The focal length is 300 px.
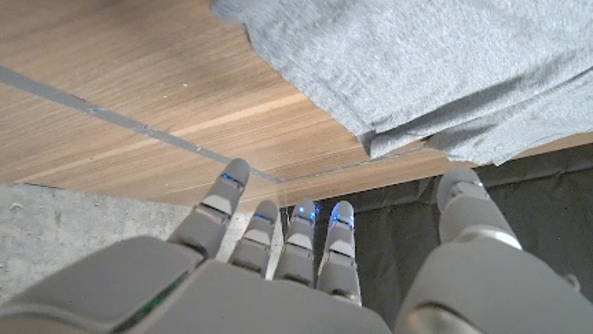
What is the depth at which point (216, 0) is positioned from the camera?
0.16 m

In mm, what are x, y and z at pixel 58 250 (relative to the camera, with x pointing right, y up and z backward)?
(-303, -103, -412)

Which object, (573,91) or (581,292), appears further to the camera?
(581,292)

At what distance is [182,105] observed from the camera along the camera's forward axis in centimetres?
27.2

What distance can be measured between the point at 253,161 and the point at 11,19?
0.27 meters

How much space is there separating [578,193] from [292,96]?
2.168 ft

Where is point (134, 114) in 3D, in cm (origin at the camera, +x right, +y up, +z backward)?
(-13.5, 3.9, -27.8)

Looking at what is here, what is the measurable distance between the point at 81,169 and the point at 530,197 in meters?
0.78

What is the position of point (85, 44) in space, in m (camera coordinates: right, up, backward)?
(-0.121, 0.064, -0.199)

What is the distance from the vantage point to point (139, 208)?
0.54 m

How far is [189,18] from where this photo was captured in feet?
0.61

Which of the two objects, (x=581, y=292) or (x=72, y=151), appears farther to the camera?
(x=581, y=292)

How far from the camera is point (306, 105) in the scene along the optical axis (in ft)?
0.97

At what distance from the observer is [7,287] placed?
14.12 inches

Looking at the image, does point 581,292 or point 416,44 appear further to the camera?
point 581,292

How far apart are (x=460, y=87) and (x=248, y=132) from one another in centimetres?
21.6

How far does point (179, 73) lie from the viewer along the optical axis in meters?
0.23

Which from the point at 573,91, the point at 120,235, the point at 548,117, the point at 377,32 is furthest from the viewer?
the point at 120,235

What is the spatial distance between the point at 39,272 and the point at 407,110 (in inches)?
18.39

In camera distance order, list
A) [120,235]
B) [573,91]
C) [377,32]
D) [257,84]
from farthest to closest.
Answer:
[120,235], [573,91], [257,84], [377,32]

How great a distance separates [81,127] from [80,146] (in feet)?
0.14

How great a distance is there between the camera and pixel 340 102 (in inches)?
11.37

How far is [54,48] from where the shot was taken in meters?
0.20
